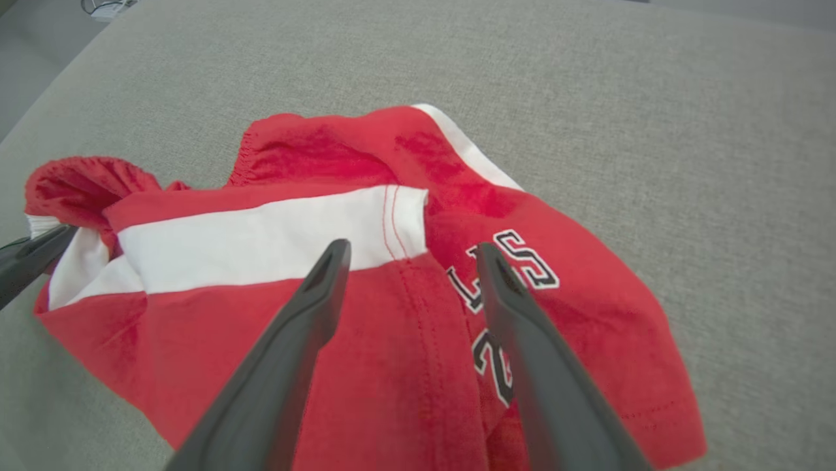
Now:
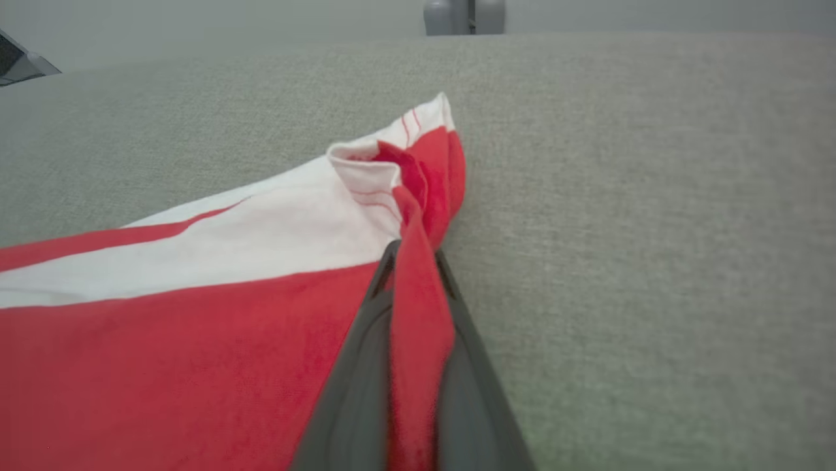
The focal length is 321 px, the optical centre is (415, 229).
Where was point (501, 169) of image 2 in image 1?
[712, 114]
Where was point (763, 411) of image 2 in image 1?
out of view
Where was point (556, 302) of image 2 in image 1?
[753, 203]
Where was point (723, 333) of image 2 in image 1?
out of view
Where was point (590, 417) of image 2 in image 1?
[773, 268]
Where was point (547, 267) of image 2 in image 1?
[747, 182]
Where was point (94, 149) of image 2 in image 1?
[343, 50]
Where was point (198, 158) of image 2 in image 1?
[449, 69]
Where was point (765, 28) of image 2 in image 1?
out of view
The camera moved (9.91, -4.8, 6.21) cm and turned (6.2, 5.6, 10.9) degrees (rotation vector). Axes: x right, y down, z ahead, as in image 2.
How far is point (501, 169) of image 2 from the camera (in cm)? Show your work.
In image 1: (712, 114)
Lens distortion: too large to triangulate
Estimated depth ~ 13.3 cm
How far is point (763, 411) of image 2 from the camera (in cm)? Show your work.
In image 1: out of view, so can't triangulate
Estimated depth ~ 8.0 cm
